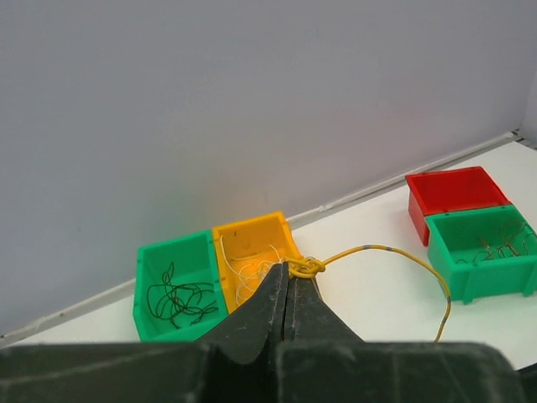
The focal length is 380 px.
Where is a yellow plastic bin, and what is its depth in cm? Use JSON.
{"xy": [250, 245], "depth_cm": 65.7}
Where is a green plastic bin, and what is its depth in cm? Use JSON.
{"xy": [486, 252], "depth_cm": 61.9}
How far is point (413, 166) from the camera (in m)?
0.847
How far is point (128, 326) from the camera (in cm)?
58.8
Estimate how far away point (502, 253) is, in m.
0.607
